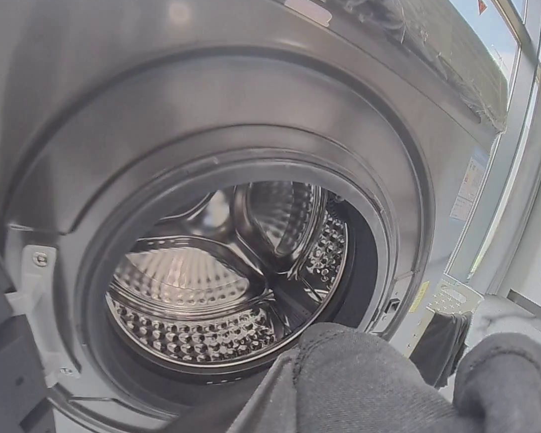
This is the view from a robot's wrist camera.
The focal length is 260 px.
pixel (134, 30) or pixel (224, 369) nearer camera: pixel (134, 30)
pixel (128, 375) distance from viewpoint (cm): 20.9
camera-to-pixel (478, 134) distance (cm): 25.7
how much farther pixel (511, 190) is than pixel (79, 96) (cm): 132.7
depth of pixel (490, 8) (cm): 96.1
